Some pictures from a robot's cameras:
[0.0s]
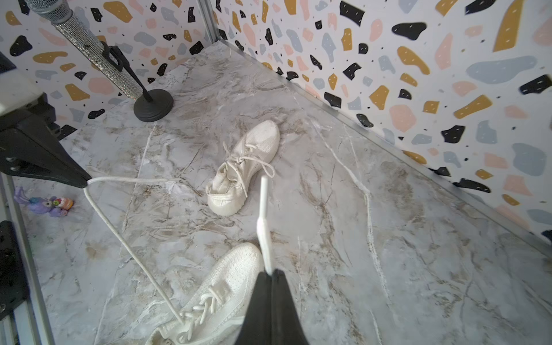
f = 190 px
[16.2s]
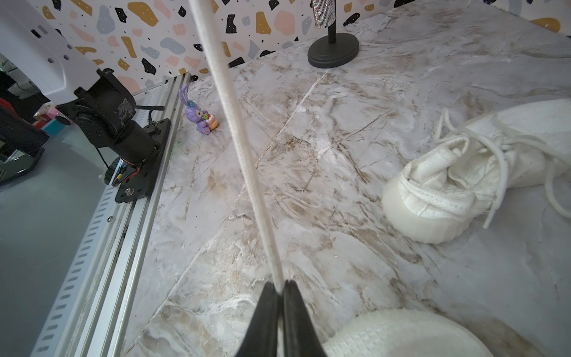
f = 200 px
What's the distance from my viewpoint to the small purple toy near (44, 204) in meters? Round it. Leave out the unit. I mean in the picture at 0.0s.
0.41
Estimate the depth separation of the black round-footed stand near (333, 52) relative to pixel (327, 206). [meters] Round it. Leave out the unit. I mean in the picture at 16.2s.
0.17
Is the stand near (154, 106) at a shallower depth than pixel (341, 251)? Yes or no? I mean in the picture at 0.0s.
No.
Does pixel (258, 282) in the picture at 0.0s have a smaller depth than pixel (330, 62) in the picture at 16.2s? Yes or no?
Yes.
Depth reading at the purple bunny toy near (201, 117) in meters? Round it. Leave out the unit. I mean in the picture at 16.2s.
0.40
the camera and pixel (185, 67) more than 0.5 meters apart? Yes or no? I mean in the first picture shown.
Yes.
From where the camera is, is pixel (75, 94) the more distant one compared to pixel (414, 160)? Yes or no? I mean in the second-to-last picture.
Yes.
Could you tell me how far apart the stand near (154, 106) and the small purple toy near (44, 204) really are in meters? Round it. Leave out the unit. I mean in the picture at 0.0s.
0.32
